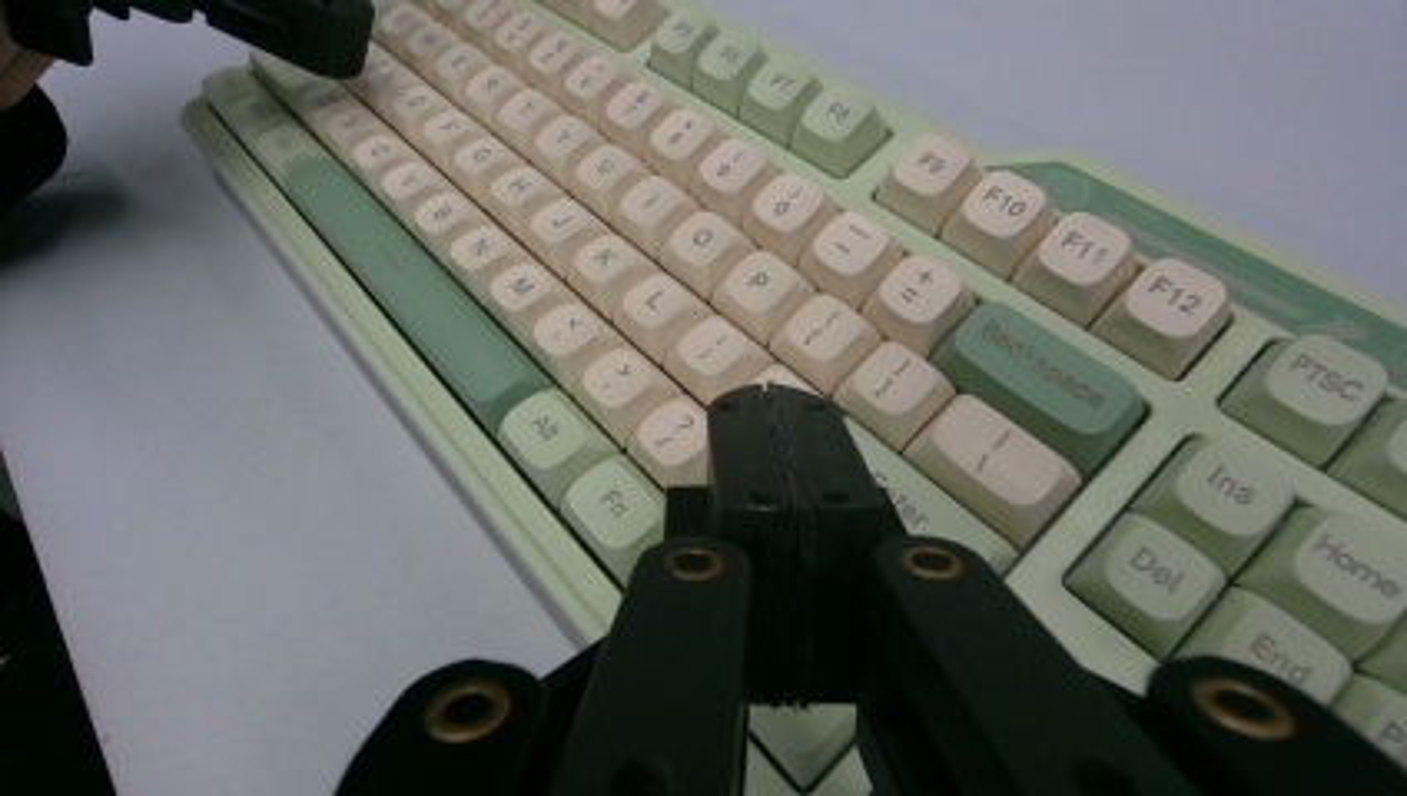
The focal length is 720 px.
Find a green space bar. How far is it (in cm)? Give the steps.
Location: (486, 369)
Edge pixels: (384, 311), (436, 264)
Span in pixels = √((436 − 384)² + (311 − 264)²) = 70 px
True span ≈ 1.7 cm
Depth = focal length × true span / span in pixels = 720 × 1.7 / 70 = 17.5 cm
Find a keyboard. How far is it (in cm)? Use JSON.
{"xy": [602, 217], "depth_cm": 18.7}
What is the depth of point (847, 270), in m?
0.155
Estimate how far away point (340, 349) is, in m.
0.207
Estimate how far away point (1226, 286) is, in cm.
14.5
